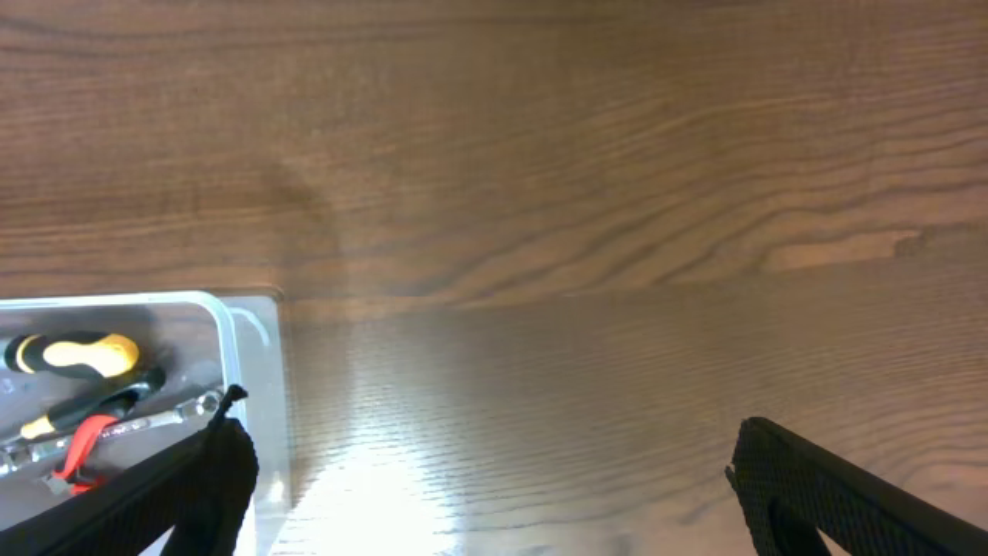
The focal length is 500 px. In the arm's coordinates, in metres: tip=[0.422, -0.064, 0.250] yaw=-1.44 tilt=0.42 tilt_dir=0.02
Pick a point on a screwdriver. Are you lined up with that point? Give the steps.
Screwdriver: at (81, 354)
Spot straight below the gripper: (472, 322)
Offset right in the image ≈ -0.252 m
Offset up in the image ≈ -0.019 m
Image right, in the arm's axes = (cos(yaw), sin(yaw)) = (cos(-1.44), sin(-1.44)) = (0.130, -0.991)
Image up, in the arm's axes = (-sin(yaw), cos(yaw)) = (0.991, 0.130)
Move = offset right × image right + offset up × image up = -0.252 × (0.130, -0.991) + (-0.019) × (0.991, 0.130) = (-0.052, 0.247) m
New position = tip + move = (0.422, -0.064) + (-0.052, 0.247) = (0.370, 0.183) m
Length of the move = √((-0.052)² + 0.247²) = 0.252 m
Lined up (within 0.02 m)? 0.252 ≥ 0.02, so no
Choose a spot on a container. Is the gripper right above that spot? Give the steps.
Container: at (210, 337)
Spot straight below the gripper: (472, 322)
Offset right in the image ≈ -0.183 m
Offset up in the image ≈ -0.012 m
Image right, in the arm's axes = (cos(yaw), sin(yaw)) = (cos(-1.44), sin(-1.44)) = (0.130, -0.991)
Image up, in the arm's axes = (-sin(yaw), cos(yaw)) = (0.991, 0.130)
Move = offset right × image right + offset up × image up = -0.183 × (0.130, -0.991) + (-0.012) × (0.991, 0.130) = (-0.036, 0.180) m
New position = tip + move = (0.422, -0.064) + (-0.036, 0.180) = (0.386, 0.116) m
Length of the move = √((-0.036)² + 0.180²) = 0.184 m
Lined up (within 0.02 m)? 0.184 ≥ 0.02, so no
